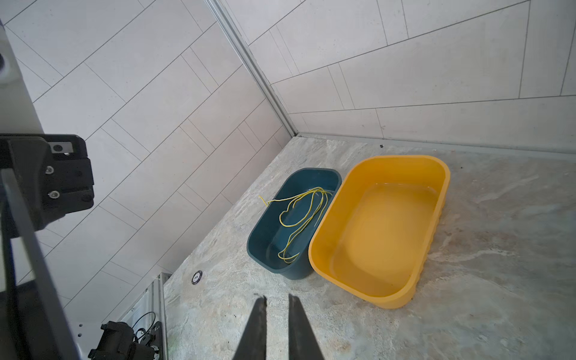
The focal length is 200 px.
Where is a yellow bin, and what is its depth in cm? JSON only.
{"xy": [370, 241], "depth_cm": 36.6}
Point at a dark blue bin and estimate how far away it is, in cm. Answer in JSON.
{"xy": [268, 235], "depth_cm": 50.5}
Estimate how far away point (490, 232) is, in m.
0.28
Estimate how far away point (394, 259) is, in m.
0.33
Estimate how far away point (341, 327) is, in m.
0.31
